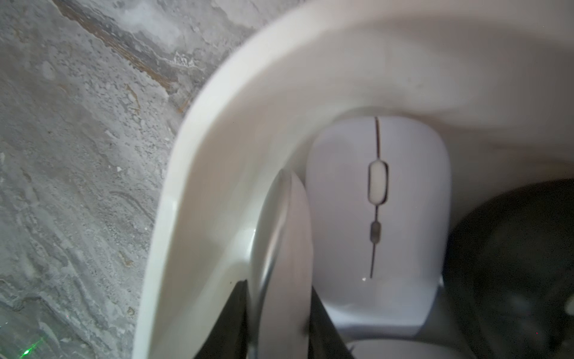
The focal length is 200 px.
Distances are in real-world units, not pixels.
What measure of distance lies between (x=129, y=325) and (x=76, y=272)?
0.060 m

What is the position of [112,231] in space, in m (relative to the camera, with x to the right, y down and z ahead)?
(-0.119, 0.037, 0.146)

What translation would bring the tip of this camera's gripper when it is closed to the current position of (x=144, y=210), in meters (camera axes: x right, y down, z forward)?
(-0.088, -0.029, 0.040)

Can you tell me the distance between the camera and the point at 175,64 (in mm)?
108

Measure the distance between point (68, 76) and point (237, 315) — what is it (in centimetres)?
16.3

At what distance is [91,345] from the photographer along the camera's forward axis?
7.39 inches

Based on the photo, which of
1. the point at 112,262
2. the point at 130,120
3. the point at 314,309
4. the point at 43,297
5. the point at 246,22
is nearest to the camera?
the point at 314,309

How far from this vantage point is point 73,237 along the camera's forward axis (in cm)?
15.6

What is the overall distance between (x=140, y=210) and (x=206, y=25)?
0.372 feet

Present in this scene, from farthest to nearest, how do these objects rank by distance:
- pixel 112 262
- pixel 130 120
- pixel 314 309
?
pixel 112 262 > pixel 130 120 > pixel 314 309

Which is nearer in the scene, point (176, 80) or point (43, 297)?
point (176, 80)

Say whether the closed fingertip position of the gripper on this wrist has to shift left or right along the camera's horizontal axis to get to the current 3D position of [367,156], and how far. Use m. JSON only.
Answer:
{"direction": "right", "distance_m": 0.039}

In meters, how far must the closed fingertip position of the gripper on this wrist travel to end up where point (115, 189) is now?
0.124

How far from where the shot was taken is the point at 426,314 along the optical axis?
88 mm

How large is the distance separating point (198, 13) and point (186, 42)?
0.014 metres

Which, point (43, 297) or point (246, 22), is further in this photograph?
point (43, 297)

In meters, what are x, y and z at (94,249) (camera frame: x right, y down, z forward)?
(-0.140, 0.052, 0.155)

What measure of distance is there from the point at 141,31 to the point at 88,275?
0.584 feet

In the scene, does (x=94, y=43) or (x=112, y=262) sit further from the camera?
(x=112, y=262)

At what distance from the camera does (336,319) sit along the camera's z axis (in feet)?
0.302

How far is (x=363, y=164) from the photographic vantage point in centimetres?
8.7

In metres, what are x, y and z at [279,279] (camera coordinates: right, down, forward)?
(0.001, 0.031, 0.065)

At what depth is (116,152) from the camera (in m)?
0.129

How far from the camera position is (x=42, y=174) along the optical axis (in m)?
0.147

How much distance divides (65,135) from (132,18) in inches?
3.44

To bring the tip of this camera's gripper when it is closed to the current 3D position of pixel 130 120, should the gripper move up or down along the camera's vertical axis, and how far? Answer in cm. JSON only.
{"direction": "up", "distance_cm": 8.3}

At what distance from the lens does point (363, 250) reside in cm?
8.9
